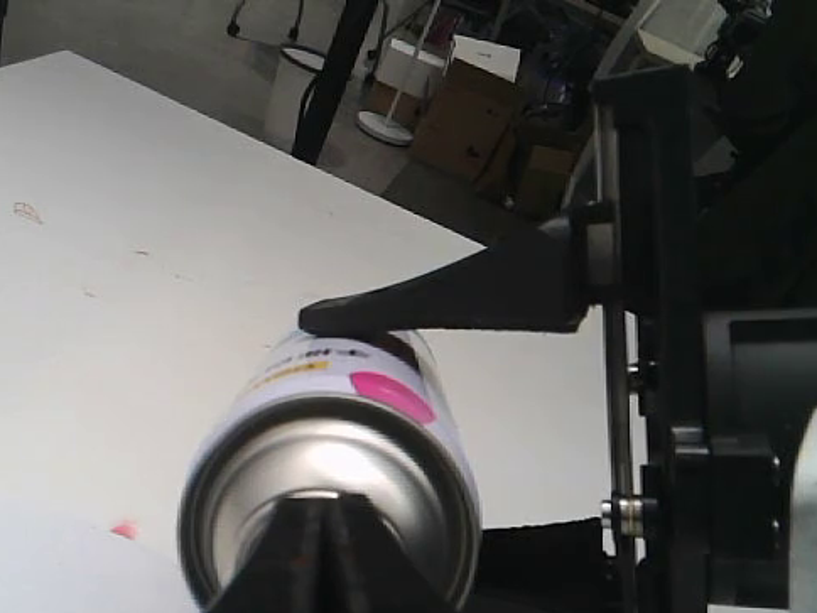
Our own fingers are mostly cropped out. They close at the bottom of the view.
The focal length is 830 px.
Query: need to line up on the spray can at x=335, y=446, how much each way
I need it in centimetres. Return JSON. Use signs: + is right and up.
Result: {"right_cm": 0.1, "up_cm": 1.1}
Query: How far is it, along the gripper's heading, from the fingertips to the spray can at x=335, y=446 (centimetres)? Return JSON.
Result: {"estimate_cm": 2.4}
